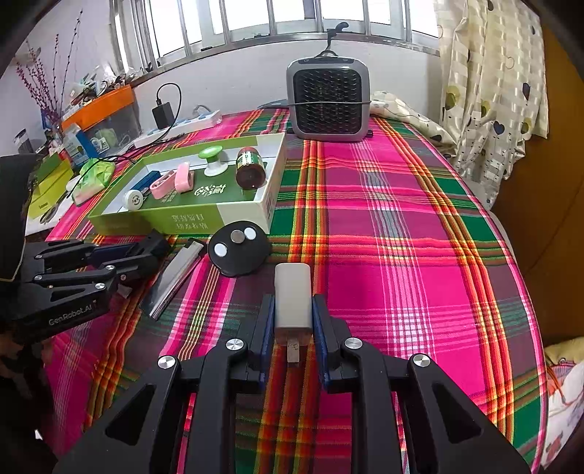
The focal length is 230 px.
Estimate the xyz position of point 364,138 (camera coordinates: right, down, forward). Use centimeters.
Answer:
(11.8, -17.0, 31.8)

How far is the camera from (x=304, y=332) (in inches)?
4.16

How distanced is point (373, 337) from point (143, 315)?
0.17 m

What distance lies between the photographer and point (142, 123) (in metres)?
0.62

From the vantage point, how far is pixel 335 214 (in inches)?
7.81

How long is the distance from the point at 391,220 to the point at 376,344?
11.3cm

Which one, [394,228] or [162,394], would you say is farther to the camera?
[394,228]

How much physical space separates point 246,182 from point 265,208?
69mm

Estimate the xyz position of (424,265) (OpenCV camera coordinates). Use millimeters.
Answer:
(103, 16, 151)

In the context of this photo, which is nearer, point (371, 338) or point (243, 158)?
point (371, 338)

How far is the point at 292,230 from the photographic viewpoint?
19.0cm

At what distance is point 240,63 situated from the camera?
19.70 inches

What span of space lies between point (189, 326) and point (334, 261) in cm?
11.5

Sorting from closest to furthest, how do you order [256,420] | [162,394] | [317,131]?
[162,394]
[256,420]
[317,131]

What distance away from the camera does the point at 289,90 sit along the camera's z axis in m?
0.26

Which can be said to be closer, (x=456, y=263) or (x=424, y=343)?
(x=424, y=343)

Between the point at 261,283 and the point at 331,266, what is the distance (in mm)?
52

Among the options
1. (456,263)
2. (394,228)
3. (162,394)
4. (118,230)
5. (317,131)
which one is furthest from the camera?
(317,131)

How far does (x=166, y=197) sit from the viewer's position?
252 mm

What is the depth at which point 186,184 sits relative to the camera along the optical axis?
0.784 feet

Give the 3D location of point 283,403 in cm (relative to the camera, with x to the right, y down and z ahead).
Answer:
(-0.4, 8.8, 10.1)

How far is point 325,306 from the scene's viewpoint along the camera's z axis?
4.18 inches

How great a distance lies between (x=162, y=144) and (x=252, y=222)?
0.44 metres
